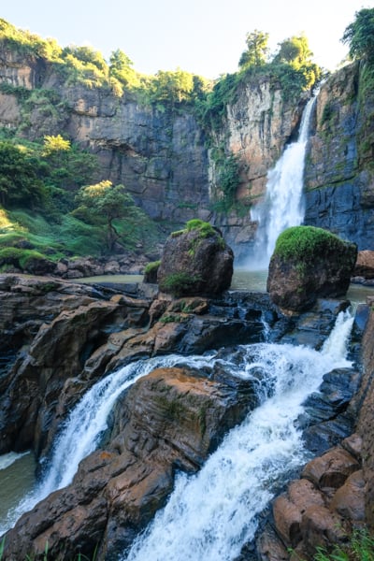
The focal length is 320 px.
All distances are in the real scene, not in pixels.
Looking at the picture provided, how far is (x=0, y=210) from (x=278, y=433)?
2308 centimetres

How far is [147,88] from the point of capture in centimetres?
3878

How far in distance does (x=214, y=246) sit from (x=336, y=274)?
378cm

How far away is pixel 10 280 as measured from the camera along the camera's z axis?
38.1 ft

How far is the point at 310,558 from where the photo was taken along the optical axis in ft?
11.0

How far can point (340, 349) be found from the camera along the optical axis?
7.32 metres

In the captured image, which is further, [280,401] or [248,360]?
[248,360]

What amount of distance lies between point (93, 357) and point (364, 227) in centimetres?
1796

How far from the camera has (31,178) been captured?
933 inches

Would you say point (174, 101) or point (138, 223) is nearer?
point (138, 223)

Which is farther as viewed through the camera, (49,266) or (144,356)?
(49,266)

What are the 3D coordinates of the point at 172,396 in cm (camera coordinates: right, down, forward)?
(-27, 218, 598)

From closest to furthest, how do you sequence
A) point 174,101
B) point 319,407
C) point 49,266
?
point 319,407 → point 49,266 → point 174,101

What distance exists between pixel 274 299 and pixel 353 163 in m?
16.4

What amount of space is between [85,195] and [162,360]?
20.7m

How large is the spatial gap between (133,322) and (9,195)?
1812 cm

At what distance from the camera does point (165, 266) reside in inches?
440

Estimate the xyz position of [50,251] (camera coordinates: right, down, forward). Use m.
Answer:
(-8.58, -1.80, 20.11)

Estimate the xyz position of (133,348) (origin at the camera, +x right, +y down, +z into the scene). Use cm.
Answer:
(-156, 196, 922)

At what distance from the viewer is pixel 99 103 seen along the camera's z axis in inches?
1436

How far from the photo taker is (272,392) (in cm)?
639

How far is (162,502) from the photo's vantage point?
4.86 m

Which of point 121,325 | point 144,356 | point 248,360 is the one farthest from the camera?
point 121,325
